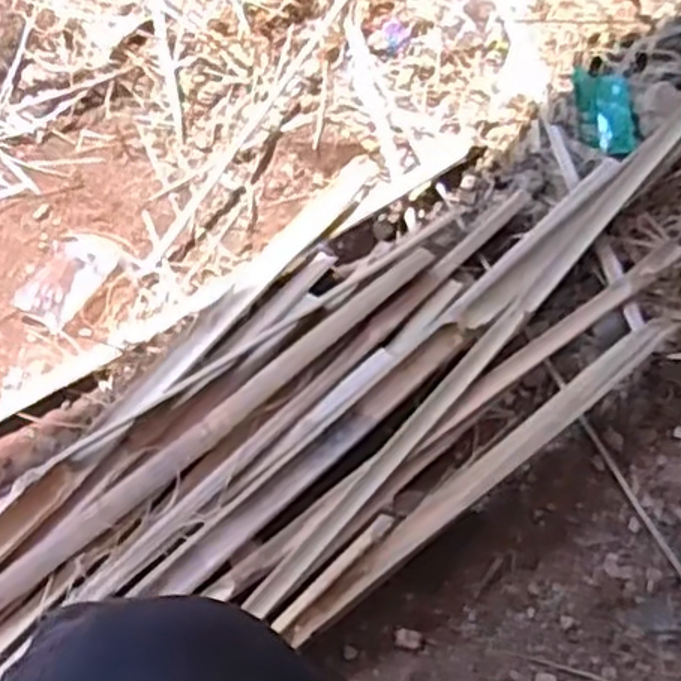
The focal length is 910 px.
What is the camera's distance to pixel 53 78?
1.082 meters

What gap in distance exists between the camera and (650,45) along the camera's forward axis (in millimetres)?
1065

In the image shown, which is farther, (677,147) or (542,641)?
(677,147)

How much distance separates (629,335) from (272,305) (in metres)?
0.351

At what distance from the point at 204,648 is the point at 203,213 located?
0.713 m

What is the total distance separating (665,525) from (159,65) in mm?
752

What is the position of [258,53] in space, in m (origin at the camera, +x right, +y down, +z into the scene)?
(-0.099, -0.340, 1.109)

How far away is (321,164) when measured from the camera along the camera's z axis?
1049mm

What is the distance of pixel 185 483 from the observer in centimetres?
80.8

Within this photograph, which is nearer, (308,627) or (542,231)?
(308,627)

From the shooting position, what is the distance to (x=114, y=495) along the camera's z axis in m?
0.795

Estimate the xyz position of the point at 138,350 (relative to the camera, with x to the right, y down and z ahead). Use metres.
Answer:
(-0.200, 0.010, 0.895)

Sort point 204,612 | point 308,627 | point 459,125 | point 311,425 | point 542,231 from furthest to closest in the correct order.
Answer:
1. point 459,125
2. point 542,231
3. point 311,425
4. point 308,627
5. point 204,612

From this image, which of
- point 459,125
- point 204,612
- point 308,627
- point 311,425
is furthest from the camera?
point 459,125

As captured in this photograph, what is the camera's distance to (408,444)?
838 mm

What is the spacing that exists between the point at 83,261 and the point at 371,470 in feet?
1.269

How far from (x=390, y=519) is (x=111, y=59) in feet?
2.136

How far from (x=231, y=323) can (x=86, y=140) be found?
32.7cm

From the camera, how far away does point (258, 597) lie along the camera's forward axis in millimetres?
763

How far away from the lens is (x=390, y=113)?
3.527 feet

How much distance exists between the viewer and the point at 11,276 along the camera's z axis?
3.131ft

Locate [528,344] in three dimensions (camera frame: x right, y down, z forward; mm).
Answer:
(180, 5, 896)

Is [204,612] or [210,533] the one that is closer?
[204,612]
